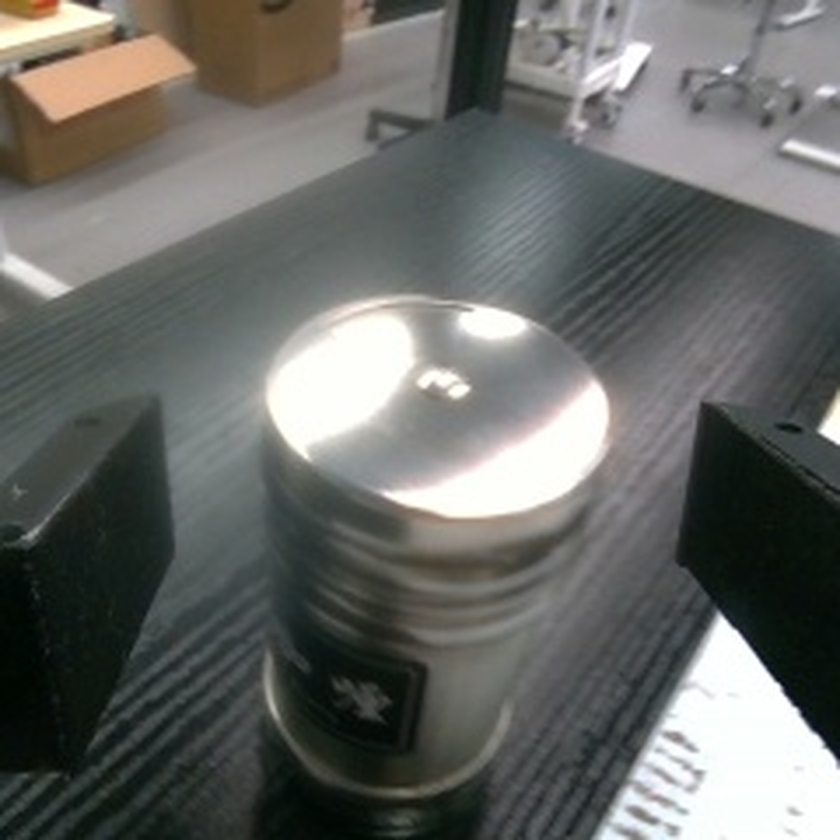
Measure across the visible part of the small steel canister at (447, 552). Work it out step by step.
Real size ≈ 3.3 cm
Opposite edges: (276, 543), (566, 559)
Apparent size = √((566 - 276)² + (559 - 543)²) = 290 px
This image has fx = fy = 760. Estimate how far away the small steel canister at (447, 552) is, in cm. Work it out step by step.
Distance from the camera = focal length · real size / apparent size = 760 · 3.3 / 290 = 8.6 cm
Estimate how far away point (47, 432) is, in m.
0.187
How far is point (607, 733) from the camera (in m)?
0.144
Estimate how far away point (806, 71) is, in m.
3.227
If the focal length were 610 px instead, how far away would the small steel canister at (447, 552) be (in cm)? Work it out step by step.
Distance from the camera = focal length · real size / apparent size = 610 · 3.3 / 290 = 6.9 cm
